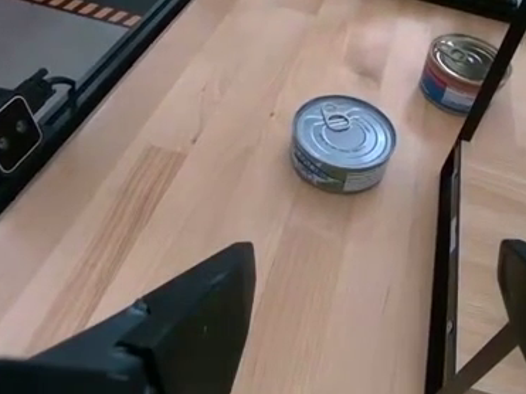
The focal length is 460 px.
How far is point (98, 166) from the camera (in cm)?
35.0
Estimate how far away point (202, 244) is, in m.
0.32
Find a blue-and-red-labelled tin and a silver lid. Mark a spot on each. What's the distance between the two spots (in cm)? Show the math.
Blue-and-red-labelled tin: pixel (461, 54), depth ≈ 46.2 cm
Silver lid: pixel (343, 132), depth ≈ 37.6 cm
Gap across the image ≈ 14.8 cm
Depth gap = 46.2 − 37.6 = 8.6 cm
Total distance = √(gap across the image² + depth gap²) = √(14.8² + 8.6²) = 17.1 cm
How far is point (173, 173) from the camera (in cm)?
35.8
